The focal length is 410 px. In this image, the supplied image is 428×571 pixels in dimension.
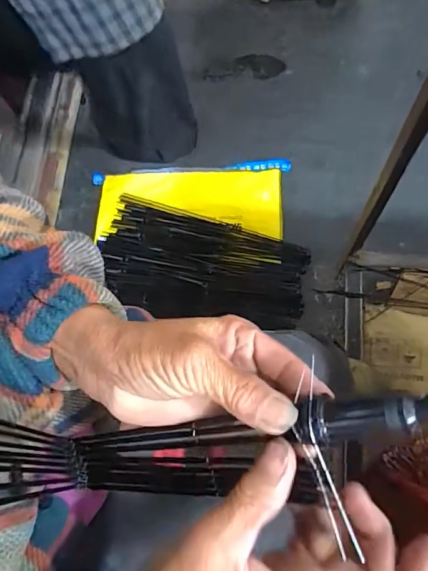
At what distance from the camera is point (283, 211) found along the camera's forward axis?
114.0 cm

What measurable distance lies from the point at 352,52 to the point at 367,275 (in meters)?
0.841

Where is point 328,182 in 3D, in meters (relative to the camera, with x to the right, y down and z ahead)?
(0.329, -0.285, 1.141)

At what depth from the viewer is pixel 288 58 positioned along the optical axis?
140.5 cm

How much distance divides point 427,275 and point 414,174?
0.385 meters

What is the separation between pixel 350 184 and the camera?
1.082 metres

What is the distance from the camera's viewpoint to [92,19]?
764mm

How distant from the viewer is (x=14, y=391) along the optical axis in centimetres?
25.4

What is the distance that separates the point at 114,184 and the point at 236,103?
0.493m

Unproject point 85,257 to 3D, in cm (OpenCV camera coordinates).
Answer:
(-8.1, -1.7, 28.0)

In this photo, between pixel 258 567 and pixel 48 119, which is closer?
pixel 258 567

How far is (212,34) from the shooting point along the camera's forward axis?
1444mm

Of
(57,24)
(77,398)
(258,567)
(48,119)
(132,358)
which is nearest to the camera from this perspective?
(258,567)

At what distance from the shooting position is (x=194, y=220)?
3.805ft

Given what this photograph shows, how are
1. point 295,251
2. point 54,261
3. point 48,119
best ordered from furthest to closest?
point 48,119, point 295,251, point 54,261

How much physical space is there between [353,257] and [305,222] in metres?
0.236

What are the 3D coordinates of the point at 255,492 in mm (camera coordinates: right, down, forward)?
(19, 91, 173)

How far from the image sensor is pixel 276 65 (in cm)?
140.4

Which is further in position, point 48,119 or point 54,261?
point 48,119

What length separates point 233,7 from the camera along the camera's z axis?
1475 millimetres

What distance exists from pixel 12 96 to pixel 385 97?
1.086 m

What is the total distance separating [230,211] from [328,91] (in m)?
0.549

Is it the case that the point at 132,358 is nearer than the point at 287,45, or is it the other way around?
the point at 132,358
